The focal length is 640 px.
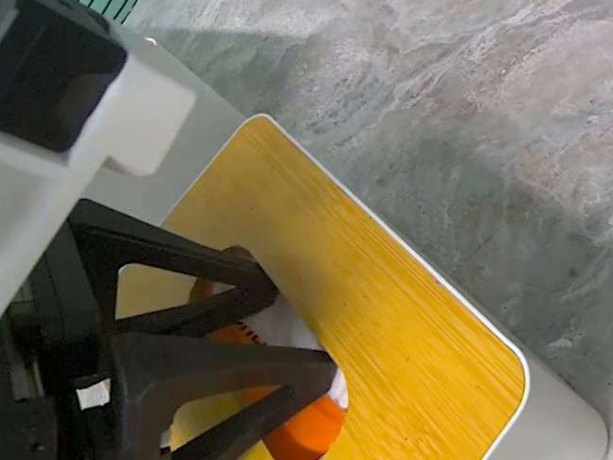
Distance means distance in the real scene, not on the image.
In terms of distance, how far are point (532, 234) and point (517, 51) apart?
0.371 ft

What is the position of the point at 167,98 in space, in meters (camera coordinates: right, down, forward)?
(-0.035, -0.034, 0.199)

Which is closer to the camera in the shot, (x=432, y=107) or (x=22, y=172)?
(x=22, y=172)

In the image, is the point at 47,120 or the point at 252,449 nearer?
the point at 47,120

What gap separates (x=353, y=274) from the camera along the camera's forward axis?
0.27m

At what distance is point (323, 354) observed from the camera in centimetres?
25.9

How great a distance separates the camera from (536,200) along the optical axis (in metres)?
0.31

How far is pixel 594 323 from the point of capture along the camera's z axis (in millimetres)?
267

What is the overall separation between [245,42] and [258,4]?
0.115 ft

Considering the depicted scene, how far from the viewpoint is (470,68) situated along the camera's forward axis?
0.38 m

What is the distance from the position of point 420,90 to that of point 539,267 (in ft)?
0.48

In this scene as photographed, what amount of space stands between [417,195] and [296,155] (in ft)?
0.27

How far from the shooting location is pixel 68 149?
199 mm

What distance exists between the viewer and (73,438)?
0.23 metres

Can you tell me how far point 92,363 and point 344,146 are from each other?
22.7cm

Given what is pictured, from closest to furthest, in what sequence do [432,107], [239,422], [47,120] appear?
[47,120] < [239,422] < [432,107]

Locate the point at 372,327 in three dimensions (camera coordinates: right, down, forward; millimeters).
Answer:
(27, 35, 251)

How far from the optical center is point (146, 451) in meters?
0.23

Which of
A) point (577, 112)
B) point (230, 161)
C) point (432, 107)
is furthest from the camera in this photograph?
point (432, 107)

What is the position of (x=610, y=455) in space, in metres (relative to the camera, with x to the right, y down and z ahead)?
(0.123, 0.088, 0.243)

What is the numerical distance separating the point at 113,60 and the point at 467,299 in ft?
0.42

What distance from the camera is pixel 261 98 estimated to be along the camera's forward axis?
0.50 meters
